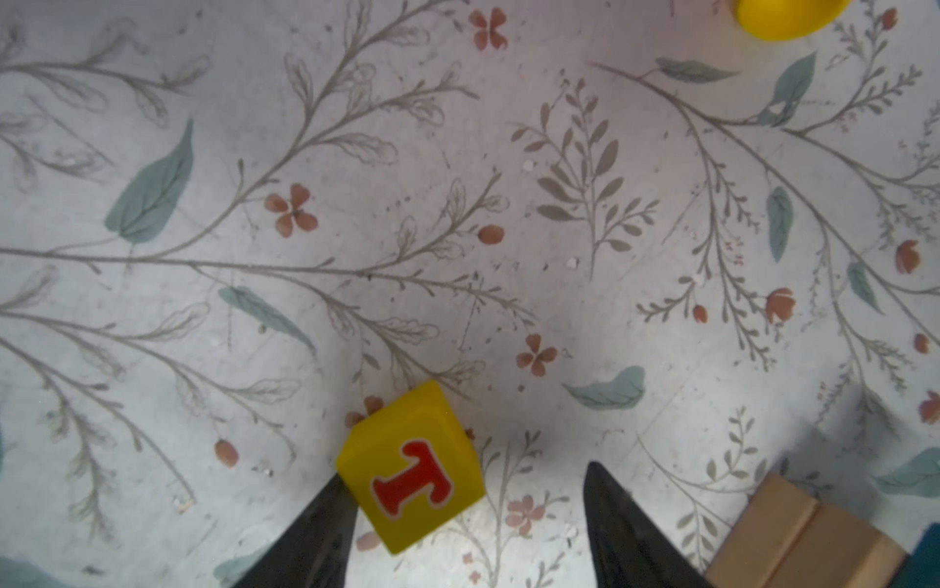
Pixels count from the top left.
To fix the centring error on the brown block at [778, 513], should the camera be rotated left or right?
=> right
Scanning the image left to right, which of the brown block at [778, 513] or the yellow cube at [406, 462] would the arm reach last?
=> the brown block
